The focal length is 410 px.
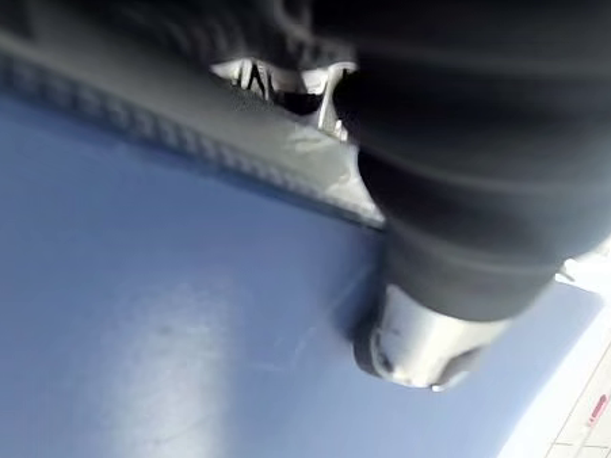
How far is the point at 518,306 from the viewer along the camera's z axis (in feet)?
0.24

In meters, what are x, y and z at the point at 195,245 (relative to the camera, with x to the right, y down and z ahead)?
(-0.019, 0.003, 0.068)

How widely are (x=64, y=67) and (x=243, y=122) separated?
33 millimetres

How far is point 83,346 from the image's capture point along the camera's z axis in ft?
0.21

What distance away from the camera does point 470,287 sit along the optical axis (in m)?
0.07

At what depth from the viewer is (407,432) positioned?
0.397 feet

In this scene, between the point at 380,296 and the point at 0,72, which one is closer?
the point at 0,72

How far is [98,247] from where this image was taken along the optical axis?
6.1cm

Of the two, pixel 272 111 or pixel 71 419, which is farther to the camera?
pixel 272 111

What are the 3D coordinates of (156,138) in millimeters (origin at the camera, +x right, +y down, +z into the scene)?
(-22, -13, 62)

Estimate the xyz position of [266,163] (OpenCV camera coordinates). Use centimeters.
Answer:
(-0.7, -1.2, 7.5)

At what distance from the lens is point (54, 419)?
0.213 feet

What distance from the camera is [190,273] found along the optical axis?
69 millimetres

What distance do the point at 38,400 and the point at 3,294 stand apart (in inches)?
0.78

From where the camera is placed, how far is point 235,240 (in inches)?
2.81

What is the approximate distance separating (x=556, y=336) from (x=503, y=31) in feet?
0.46

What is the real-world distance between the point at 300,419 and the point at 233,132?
0.221 ft

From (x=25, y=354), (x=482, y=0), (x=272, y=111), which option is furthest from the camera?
(x=272, y=111)

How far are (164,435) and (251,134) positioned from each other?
63 millimetres

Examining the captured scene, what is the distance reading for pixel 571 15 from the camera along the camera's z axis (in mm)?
40

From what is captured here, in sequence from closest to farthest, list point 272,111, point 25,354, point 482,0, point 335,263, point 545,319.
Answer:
point 482,0 < point 25,354 < point 335,263 < point 272,111 < point 545,319

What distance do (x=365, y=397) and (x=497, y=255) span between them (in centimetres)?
5.8

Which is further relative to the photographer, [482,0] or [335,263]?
[335,263]
